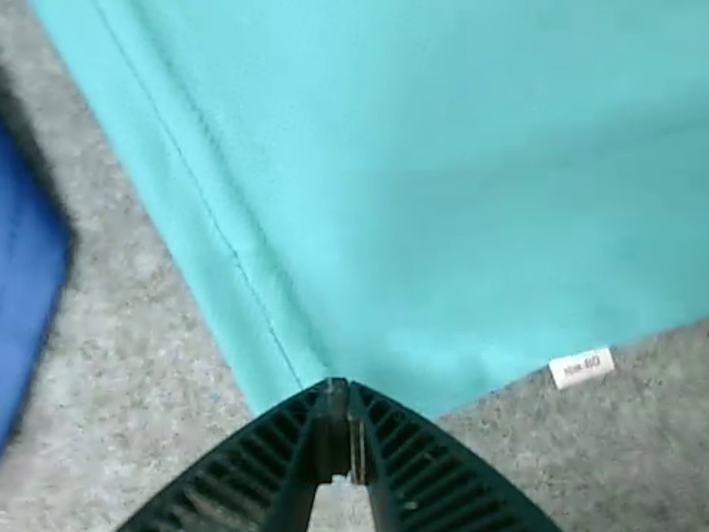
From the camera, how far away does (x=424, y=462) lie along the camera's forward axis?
0.322 feet

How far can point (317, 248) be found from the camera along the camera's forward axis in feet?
0.481

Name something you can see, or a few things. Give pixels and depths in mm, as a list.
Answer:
- small white tag (583,367): 158 mm

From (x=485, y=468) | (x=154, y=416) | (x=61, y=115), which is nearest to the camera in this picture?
(x=485, y=468)

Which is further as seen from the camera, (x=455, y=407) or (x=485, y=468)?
(x=455, y=407)

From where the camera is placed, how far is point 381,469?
0.317 ft

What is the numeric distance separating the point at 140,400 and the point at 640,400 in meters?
0.125

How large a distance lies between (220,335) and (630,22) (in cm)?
11.0

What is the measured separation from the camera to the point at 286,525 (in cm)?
9.3

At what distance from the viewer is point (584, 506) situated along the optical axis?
0.176 m

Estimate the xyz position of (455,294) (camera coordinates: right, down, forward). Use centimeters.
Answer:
(2.3, 0.6, 15.0)

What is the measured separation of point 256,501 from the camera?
9.2 centimetres

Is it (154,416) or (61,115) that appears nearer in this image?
(61,115)

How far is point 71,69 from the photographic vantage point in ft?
0.437

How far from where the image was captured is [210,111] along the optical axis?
13.5 centimetres

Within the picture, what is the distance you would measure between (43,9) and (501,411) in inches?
5.28

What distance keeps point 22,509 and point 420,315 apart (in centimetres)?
12.2

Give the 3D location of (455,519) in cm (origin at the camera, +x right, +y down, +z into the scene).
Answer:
(1.3, 3.4, 8.6)
